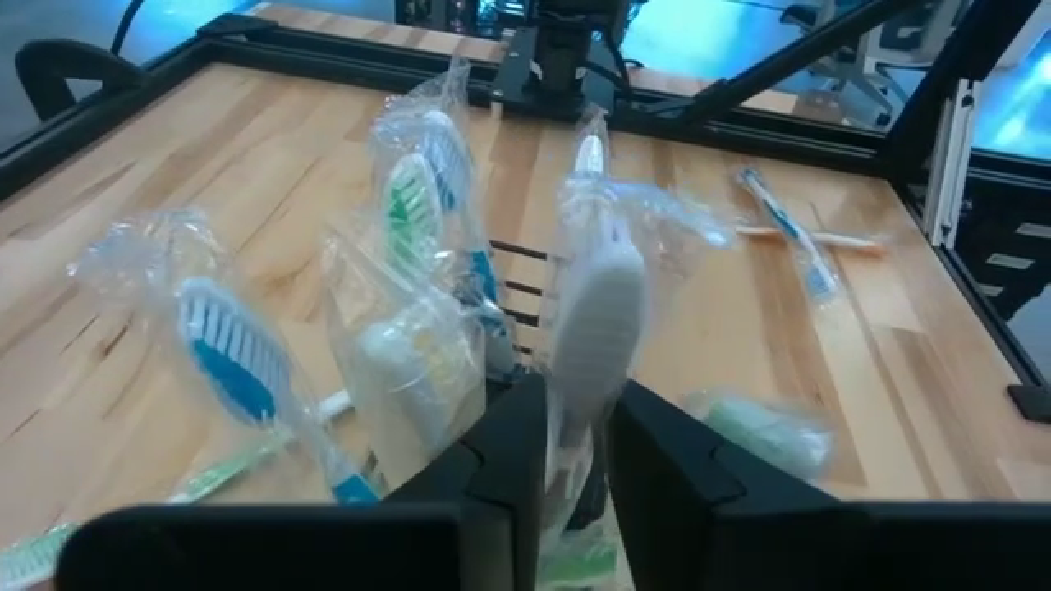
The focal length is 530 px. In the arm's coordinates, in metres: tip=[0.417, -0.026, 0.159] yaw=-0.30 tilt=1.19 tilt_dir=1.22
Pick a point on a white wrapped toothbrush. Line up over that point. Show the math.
White wrapped toothbrush: at (592, 312)
Going straight down, the gripper lands at: (578, 393)
Gap right in the image ≈ -0.004 m
Gap up in the image ≈ -0.008 m (measured in the arm's xy plane; from this camera angle, the point appears above the landing spot)
Image right, in the arm's axes = (cos(yaw), sin(yaw)) = (cos(-0.30), sin(-0.30)) = (0.955, -0.296)
Image up, in the arm's axes = (-sin(yaw), cos(yaw)) = (0.296, 0.955)
Move = gap right * image right + gap up * image up = -0.004 * (0.955, -0.296) + (-0.008) * (0.296, 0.955) = (-0.006, -0.006) m
Target = tip + move = (0.417, -0.026) + (-0.006, -0.006) = (0.411, -0.032) m
Length of the move = sqrt((-0.006)^2 + (-0.006)^2) = 0.008 m
Lined up before moving (within 0.02 m)? 0.008 < 0.02, so yes
